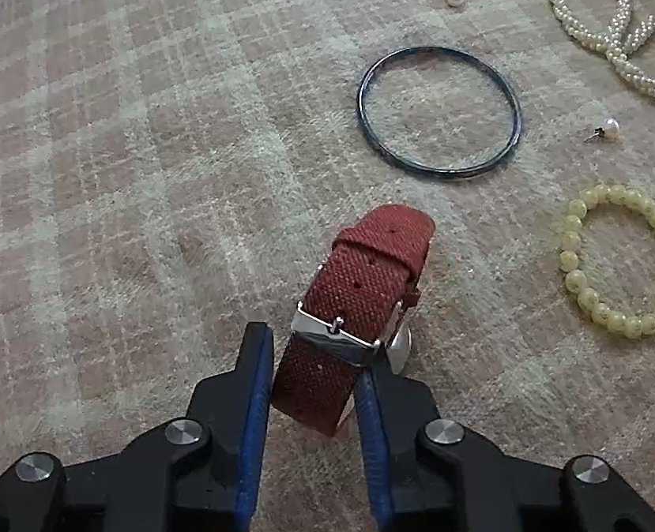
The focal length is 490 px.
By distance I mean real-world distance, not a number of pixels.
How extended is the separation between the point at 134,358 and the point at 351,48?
0.155m

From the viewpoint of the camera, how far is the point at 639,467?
5.16 inches

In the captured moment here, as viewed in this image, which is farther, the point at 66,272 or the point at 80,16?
the point at 80,16

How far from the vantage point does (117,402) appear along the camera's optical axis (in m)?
0.144

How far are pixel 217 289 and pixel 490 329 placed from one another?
0.296ft

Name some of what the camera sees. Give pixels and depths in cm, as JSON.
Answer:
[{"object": "watch", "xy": [356, 301], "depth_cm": 10.8}]

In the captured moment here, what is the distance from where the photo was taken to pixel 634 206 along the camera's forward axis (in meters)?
0.163

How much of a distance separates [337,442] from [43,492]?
0.094 metres

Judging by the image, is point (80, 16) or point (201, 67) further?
point (80, 16)

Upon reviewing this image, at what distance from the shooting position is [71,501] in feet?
0.212

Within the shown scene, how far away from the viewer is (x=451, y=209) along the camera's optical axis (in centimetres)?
16.8

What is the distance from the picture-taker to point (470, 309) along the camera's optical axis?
155 mm

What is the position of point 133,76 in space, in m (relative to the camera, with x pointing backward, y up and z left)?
(-0.197, 0.085, 0.088)

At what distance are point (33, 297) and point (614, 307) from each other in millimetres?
210

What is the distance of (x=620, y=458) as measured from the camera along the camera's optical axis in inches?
5.23

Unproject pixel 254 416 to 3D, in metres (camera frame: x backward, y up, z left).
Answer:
(-0.087, -0.028, 0.013)

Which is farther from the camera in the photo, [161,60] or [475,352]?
[161,60]

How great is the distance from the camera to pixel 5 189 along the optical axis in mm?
175
